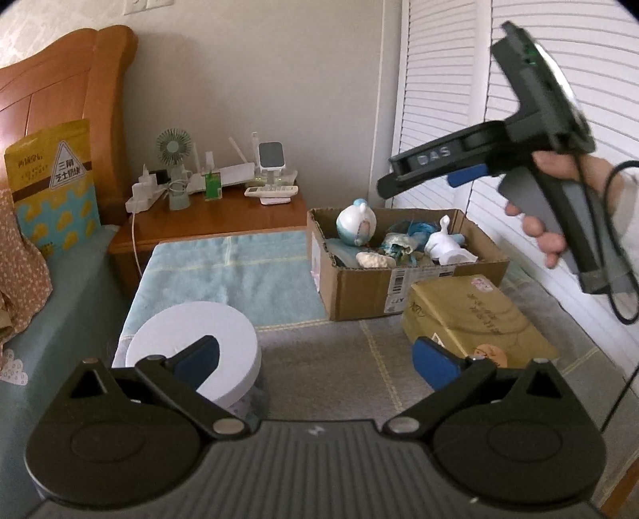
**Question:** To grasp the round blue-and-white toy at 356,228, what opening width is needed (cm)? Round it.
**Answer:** 5 centimetres.

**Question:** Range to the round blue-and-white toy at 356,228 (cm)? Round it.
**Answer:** 33 centimetres.

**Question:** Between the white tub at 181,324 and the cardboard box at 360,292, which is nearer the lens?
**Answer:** The white tub.

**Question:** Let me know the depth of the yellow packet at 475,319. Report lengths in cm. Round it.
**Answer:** 21 centimetres.

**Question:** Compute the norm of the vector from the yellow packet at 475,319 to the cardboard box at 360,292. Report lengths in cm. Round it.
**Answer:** 11 centimetres.

